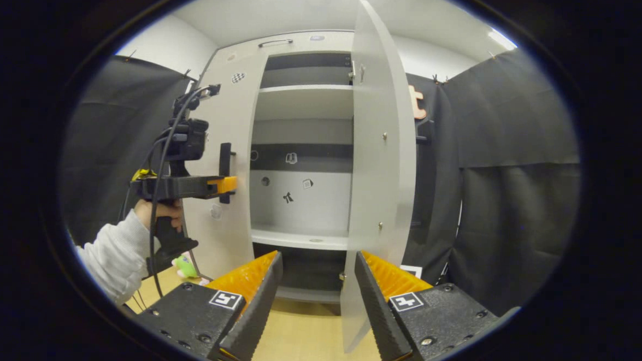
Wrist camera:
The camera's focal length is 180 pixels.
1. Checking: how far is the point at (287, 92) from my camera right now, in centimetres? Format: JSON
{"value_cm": 38.8}
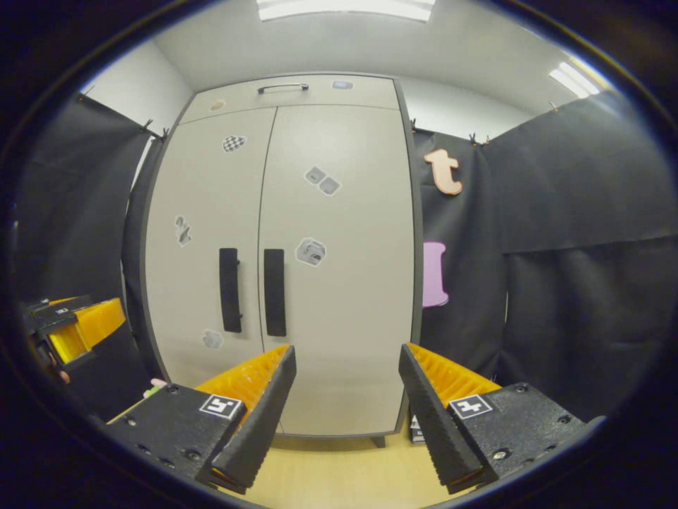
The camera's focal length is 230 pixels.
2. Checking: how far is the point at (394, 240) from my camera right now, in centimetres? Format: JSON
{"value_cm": 35.0}
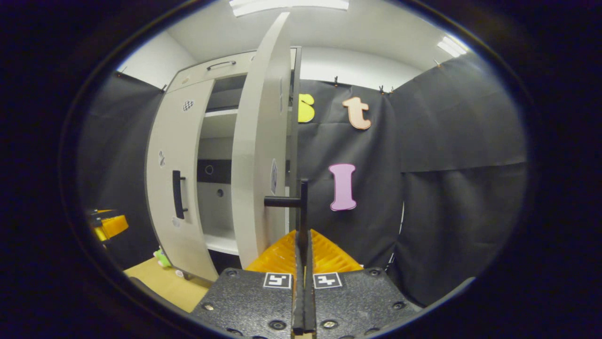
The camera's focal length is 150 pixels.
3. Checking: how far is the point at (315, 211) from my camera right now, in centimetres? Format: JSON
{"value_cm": 88.2}
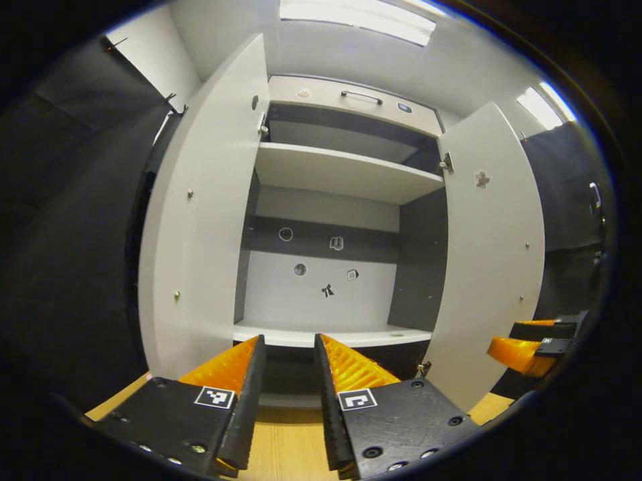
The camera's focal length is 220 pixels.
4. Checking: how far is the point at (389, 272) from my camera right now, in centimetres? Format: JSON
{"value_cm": 66.5}
